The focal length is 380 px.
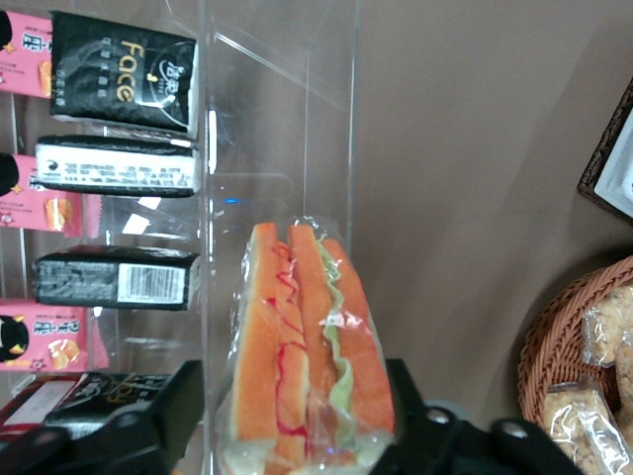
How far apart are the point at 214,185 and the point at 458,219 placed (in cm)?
23.6

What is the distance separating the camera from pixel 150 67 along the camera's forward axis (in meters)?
0.204

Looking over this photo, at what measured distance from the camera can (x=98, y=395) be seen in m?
0.216

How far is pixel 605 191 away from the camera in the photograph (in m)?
0.363

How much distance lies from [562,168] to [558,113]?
5.6 centimetres

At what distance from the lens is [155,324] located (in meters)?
0.336

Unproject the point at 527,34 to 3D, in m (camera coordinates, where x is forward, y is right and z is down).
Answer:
(0.365, 0.200, -0.198)

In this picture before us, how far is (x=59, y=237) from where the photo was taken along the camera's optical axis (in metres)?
0.317

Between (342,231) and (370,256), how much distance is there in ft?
0.123

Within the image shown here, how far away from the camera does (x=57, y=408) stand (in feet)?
0.665

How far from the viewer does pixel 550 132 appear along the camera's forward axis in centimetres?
38.2

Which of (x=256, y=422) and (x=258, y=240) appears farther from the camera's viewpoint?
(x=258, y=240)

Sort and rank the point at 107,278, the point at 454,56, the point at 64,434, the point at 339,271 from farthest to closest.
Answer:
the point at 454,56 > the point at 107,278 > the point at 339,271 > the point at 64,434

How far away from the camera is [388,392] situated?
0.113 m

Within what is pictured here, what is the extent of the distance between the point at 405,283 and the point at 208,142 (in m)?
0.226

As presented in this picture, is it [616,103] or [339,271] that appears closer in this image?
[339,271]

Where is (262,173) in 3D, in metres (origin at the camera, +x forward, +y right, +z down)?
(0.341, -0.052, -0.058)

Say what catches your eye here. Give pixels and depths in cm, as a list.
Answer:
- wrapped sandwich (308,356): 12.3 cm
